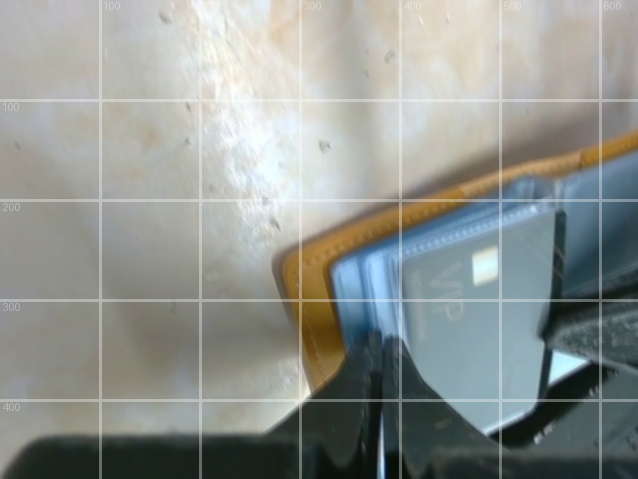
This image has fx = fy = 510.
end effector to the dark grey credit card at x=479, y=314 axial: 1.4 cm
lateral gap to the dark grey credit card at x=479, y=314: right by 3.1 cm
